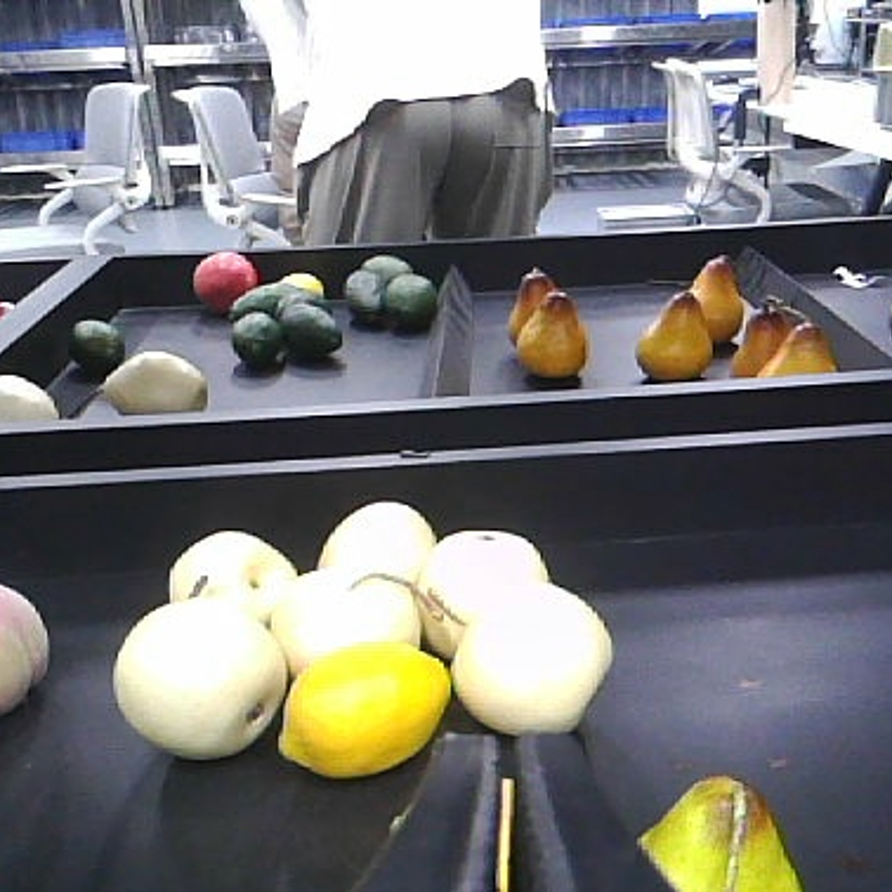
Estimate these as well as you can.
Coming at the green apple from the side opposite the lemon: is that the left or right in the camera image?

left

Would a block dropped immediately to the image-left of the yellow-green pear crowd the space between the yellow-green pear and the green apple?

yes

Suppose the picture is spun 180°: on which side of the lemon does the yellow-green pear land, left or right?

left

